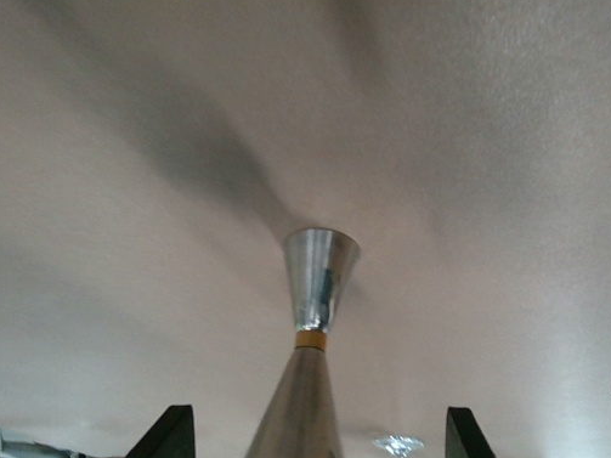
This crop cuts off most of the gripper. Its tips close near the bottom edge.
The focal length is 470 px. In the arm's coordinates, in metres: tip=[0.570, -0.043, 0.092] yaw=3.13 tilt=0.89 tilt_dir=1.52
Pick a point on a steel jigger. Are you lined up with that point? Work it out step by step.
Steel jigger: pixel (305, 378)
Where the gripper would land if it went straight down: (335, 216)
Offset right in the image: about -0.010 m
Offset up in the image: about -0.020 m
Image right, in the arm's axes = (cos(yaw), sin(yaw)) = (cos(3.13), sin(3.13)) = (-1.000, 0.012)
Image up, in the arm's axes = (-sin(yaw), cos(yaw)) = (-0.012, -1.000)
Move = offset right * image right + offset up * image up = -0.010 * (-1.000, 0.012) + (-0.020) * (-0.012, -1.000) = (0.010, 0.020) m
Target = tip + move = (0.570, -0.043) + (0.010, 0.020) = (0.580, -0.023) m
Length of the move = sqrt(0.010^2 + 0.020^2) = 0.022 m
Lined up (within 0.02 m)? 0.022 >= 0.02, so no
